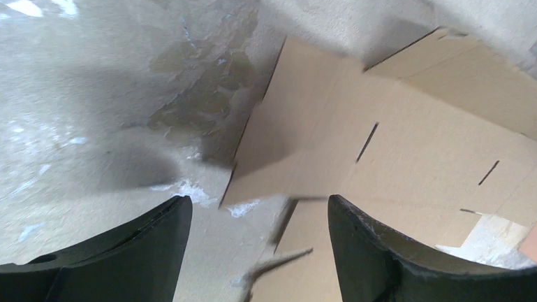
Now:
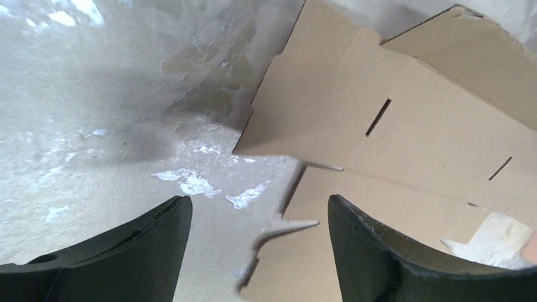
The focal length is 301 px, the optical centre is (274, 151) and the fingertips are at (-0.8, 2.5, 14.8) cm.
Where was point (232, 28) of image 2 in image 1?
[231, 20]
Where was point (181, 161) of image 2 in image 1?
[173, 170]
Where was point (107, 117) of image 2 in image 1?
[87, 124]
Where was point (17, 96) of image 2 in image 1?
out of view
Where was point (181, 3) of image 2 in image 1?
out of view
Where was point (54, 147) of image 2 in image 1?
[25, 158]
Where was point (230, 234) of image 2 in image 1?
[228, 243]
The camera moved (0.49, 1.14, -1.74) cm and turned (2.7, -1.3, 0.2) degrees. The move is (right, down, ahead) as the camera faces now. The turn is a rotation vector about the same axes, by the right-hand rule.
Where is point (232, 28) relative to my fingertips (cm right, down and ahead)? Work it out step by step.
Match in image 1: (231, 20)
Lens distortion: small
Without the rotation = (231, 20) rotated by (-2.7, 1.3, -0.2) degrees = (238, 37)
Parallax in y = 37 − 28 = 9 px, too small to triangulate
Estimated depth ≈ 15.5 cm
Right of the camera = (x − centre x) × depth ÷ focal length = (232 − 274) × 15.5 ÷ 301 = -2.2 cm
Down from the camera = (y − centre y) × depth ÷ focal length = (28 − 151) × 15.5 ÷ 301 = -6.3 cm
From the fingertips = (right, down, depth) − fingertips = (-2.2, -6.3, 15.5) − (-0.8, 2.5, 14.8) = (-1.4, -8.8, 0.7) cm
Between the fingers? no
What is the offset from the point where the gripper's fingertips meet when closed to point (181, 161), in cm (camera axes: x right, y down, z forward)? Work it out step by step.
Match in image 1: (173, 170)
Lens distortion: small
Without the rotation = (173, 170) rotated by (-2.7, 1.3, -0.2) degrees = (180, 184)
Parallax in y = 184 − 161 = 23 px
Pixels from centre = 184 − 151 = 33 px
Depth = (focal length × move down − pixels from centre × move ahead) ÷ parallax = (301 × 1.14 − 33 × (-1.74)) ÷ 23 = (343.14 − (-57.42)) ÷ 23 = 400.56 ÷ 23 = 17.4 cm
Right of the camera = (x − centre x) × depth ÷ focal length = (181 − 274) × 17.4 ÷ 301 = -5.4 cm
Down from the camera = (y − centre y) × depth ÷ focal length = (161 − 151) × 17.4 ÷ 301 = 0.6 cm
From the fingertips = (right, down, depth) − fingertips = (-5.4, 0.6, 17.4) − (-0.8, 2.5, 14.8) = (-4.6, -1.9, 2.6) cm
Between the fingers? no
